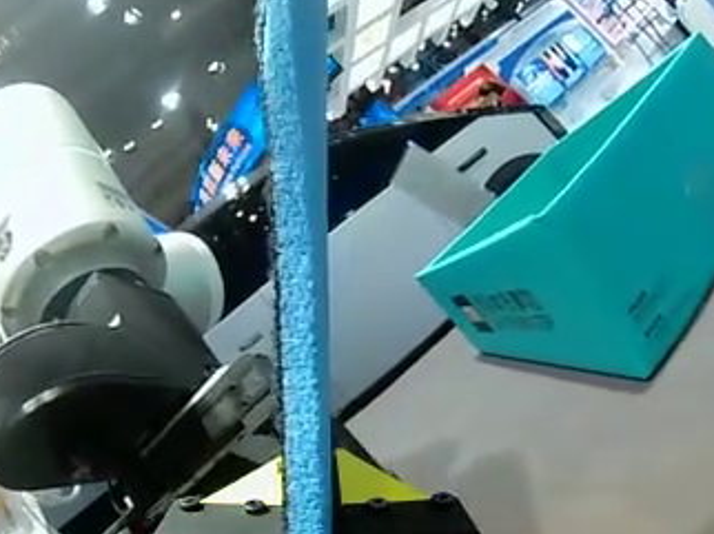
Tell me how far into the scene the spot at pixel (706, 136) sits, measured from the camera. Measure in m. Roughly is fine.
0.30m

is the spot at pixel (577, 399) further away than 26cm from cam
yes

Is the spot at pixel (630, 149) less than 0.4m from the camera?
yes

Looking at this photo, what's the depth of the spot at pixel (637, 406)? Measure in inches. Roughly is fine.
10in

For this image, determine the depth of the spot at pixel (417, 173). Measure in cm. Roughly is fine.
78cm

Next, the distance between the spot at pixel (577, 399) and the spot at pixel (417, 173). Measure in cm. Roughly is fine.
53cm

